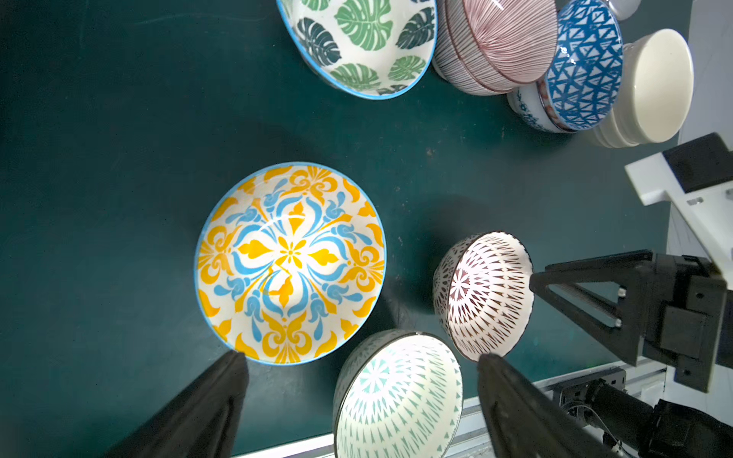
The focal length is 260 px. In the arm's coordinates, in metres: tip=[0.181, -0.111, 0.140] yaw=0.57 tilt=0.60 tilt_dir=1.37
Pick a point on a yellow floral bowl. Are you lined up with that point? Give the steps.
Yellow floral bowl: pixel (291, 263)
Where the gripper would land if lowered straight down: (298, 283)
Gap right in the picture ≈ -0.006 m
Gap up in the picture ≈ 0.015 m
Picture right, in the arm's axes = (cos(yaw), sin(yaw)) = (cos(0.57), sin(0.57)) = (0.842, 0.540)
Picture up, in the arm's axes = (-sin(yaw), cos(yaw)) = (-0.540, 0.842)
Move = gap right × picture right + gap up × picture up = -0.006 × (0.842, 0.540) + 0.015 × (-0.540, 0.842) = (-0.013, 0.009) m
New position = tip + move = (0.181, -0.111) + (-0.013, 0.009) = (0.168, -0.102) m
Distance to move = √((-0.013)² + 0.009²) = 0.016 m
Lined up (within 0.02 m)? 0.016 < 0.02, so yes
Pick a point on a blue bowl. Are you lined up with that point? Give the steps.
Blue bowl: pixel (584, 73)
Where the gripper would land if lowered straight down: (298, 283)
Gap right in the picture ≈ 0.319 m
Gap up in the picture ≈ 0.197 m
Picture right, in the arm's axes = (cos(yaw), sin(yaw)) = (cos(0.57), sin(0.57)) = (0.842, 0.540)
Picture up, in the arm's axes = (-sin(yaw), cos(yaw)) = (-0.540, 0.842)
Move = gap right × picture right + gap up × picture up = 0.319 × (0.842, 0.540) + 0.197 × (-0.540, 0.842) = (0.162, 0.338) m
New position = tip + move = (0.181, -0.111) + (0.162, 0.338) = (0.343, 0.227) m
Distance to move = √(0.162² + 0.338²) = 0.375 m
Lined up (within 0.02 m)? 0.375 ≥ 0.02, so no
